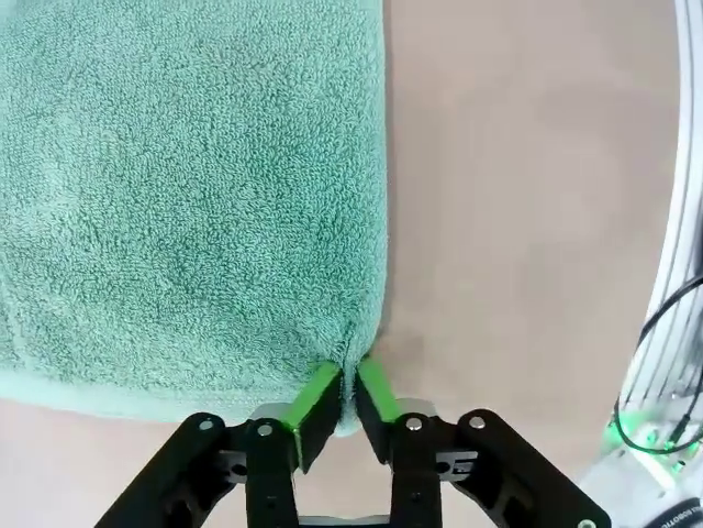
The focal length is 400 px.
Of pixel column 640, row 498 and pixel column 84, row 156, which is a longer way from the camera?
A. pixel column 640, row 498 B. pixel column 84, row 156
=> A.
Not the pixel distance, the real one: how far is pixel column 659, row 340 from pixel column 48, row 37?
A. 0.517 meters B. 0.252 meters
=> A.
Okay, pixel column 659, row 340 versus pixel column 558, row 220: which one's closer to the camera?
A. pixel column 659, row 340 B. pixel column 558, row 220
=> B.
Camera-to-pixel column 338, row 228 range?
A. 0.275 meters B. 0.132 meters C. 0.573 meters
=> B.
